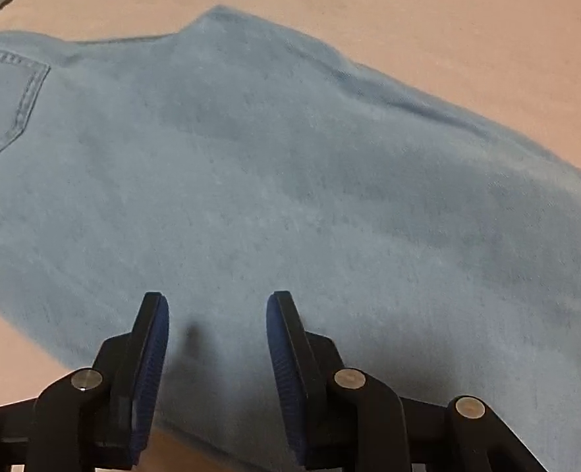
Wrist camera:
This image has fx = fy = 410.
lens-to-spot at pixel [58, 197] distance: 179 millimetres
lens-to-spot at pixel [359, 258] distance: 157 millimetres
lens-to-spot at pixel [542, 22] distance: 240 millimetres
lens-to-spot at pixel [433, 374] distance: 134 millimetres
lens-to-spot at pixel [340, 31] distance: 238 millimetres
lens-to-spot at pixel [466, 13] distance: 246 millimetres
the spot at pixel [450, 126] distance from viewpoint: 185 millimetres
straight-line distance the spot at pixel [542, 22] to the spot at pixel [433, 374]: 279 millimetres
